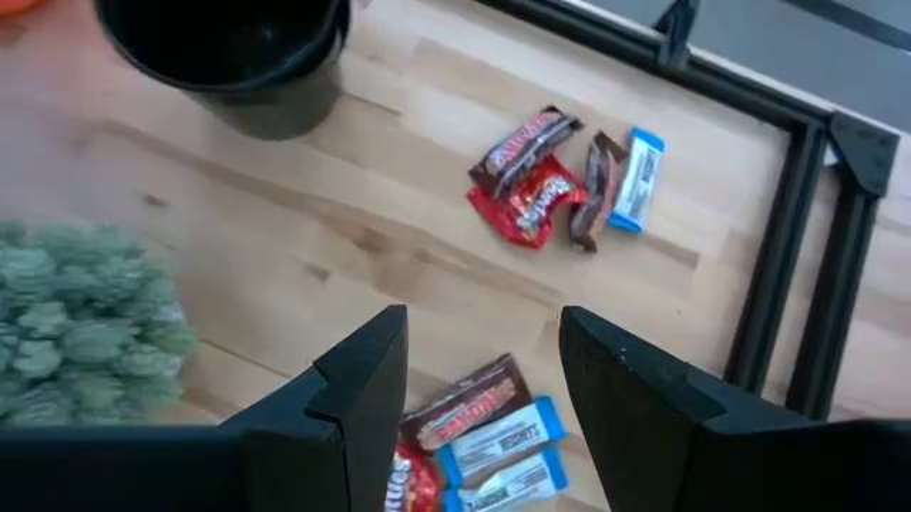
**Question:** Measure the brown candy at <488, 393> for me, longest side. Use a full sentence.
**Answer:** The span of the brown candy at <488, 393> along its longest direction is 9.7cm.

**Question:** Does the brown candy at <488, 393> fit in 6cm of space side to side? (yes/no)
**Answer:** Yes

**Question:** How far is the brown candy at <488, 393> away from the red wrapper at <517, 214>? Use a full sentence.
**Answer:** Taking depth into account, the brown candy at <488, 393> and the red wrapper at <517, 214> are 13.9cm apart.

